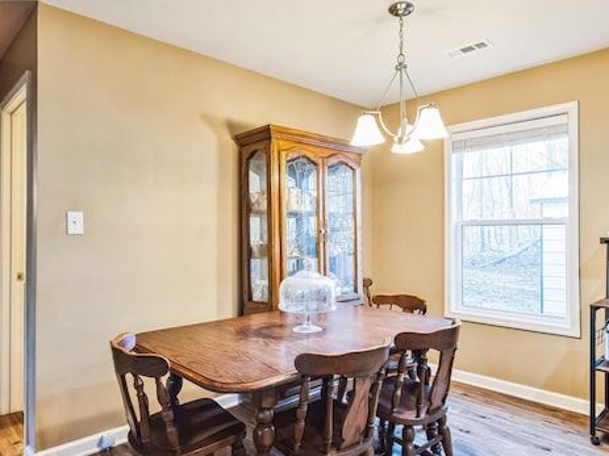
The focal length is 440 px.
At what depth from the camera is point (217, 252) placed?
319cm

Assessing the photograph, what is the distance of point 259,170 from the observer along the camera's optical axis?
3217 mm

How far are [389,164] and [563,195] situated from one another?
1.55 meters

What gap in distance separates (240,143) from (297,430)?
221 centimetres

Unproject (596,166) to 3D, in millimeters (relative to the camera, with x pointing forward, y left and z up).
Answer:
(2927, -1991, 421)

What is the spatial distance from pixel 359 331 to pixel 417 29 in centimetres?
186

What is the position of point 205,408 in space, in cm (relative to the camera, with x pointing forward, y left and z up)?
(197, 43, -80)

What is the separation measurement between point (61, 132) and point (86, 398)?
1.51 metres

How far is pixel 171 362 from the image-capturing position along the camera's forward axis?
1737 mm

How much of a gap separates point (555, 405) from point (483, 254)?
4.02 feet

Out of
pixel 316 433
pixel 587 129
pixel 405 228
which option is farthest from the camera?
pixel 405 228

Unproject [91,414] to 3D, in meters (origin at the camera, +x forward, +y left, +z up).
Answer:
(2.59, 1.22, -1.07)

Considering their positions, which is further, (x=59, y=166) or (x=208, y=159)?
(x=208, y=159)

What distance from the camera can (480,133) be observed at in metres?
3.57

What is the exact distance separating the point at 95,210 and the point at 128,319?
0.68 m

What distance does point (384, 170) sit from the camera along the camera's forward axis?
4.25 meters

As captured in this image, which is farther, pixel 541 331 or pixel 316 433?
pixel 541 331

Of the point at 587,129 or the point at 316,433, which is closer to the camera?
the point at 316,433

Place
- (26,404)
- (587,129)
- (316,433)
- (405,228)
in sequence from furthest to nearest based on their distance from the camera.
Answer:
(405,228), (587,129), (26,404), (316,433)

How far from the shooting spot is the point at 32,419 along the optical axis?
2.43 metres

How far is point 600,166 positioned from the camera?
9.54ft

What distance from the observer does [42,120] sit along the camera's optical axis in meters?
2.48

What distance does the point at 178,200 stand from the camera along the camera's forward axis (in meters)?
3.00
